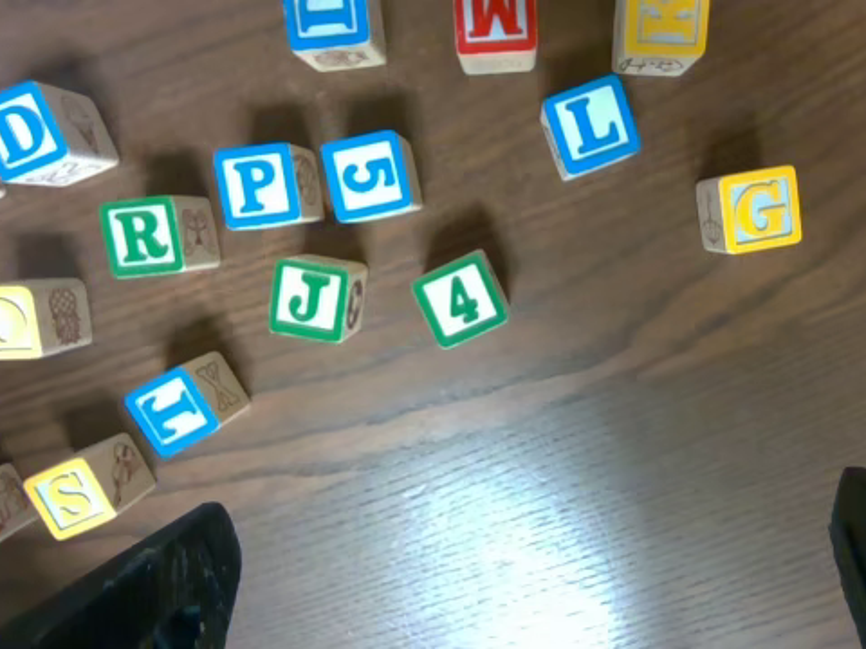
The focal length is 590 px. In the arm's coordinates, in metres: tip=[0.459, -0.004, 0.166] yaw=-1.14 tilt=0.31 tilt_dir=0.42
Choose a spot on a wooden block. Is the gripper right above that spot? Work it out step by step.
Wooden block: pixel (26, 321)
Where the gripper would land: (517, 355)
Offset right in the picture: about -0.198 m
Offset up in the picture: about 0.019 m
Picture right, in the arm's axes = (cos(yaw), sin(yaw)) = (cos(-1.14), sin(-1.14)) = (0.418, -0.909)
Picture up, in the arm's axes = (-sin(yaw), cos(yaw)) = (0.909, 0.418)
Move = offset right * picture right + offset up * picture up = -0.198 * (0.418, -0.909) + 0.019 * (0.909, 0.418) = (-0.065, 0.188) m
Goal = tip + move = (0.459, -0.004) + (-0.065, 0.188) = (0.394, 0.184) m
Distance to move = sqrt((-0.065)^2 + 0.188^2) = 0.199 m
Lined up (within 0.02 m)? 0.199 >= 0.02, so no
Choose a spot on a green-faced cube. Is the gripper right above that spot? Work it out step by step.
Green-faced cube: pixel (157, 226)
Where the gripper would land: (517, 355)
Offset right in the picture: about -0.140 m
Offset up in the picture: about 0.057 m
Picture right, in the arm's axes = (cos(yaw), sin(yaw)) = (cos(-1.14), sin(-1.14)) = (0.418, -0.909)
Picture up, in the arm's axes = (-sin(yaw), cos(yaw)) = (0.909, 0.418)
Move = offset right * picture right + offset up * picture up = -0.140 * (0.418, -0.909) + 0.057 * (0.909, 0.418) = (-0.007, 0.151) m
Goal = tip + move = (0.459, -0.004) + (-0.007, 0.151) = (0.452, 0.147) m
Distance to move = sqrt((-0.007)^2 + 0.151^2) = 0.151 m
Lined up (within 0.02 m)? 0.151 >= 0.02, so no
